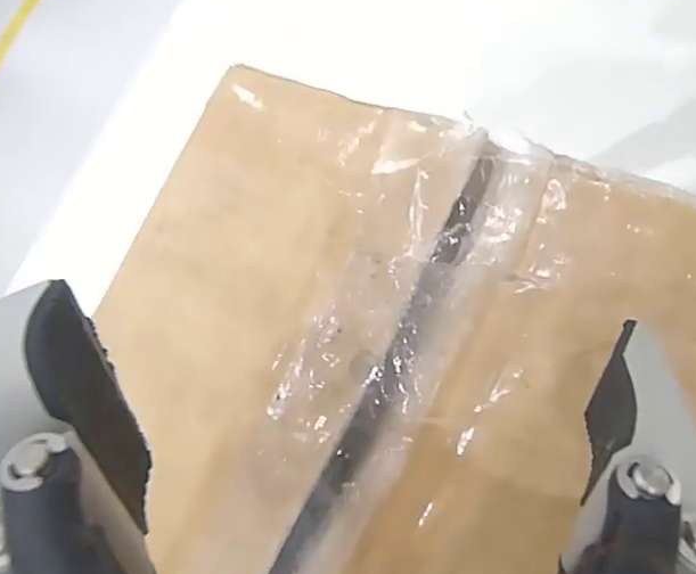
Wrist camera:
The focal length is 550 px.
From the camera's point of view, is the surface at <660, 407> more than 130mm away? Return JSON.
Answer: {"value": false}
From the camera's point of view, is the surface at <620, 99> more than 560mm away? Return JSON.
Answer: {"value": false}
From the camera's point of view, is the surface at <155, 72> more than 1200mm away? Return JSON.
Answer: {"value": false}
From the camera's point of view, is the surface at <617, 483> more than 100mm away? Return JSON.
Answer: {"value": false}
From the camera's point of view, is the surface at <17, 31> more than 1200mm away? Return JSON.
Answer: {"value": true}
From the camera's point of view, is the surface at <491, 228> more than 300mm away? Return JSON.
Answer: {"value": false}
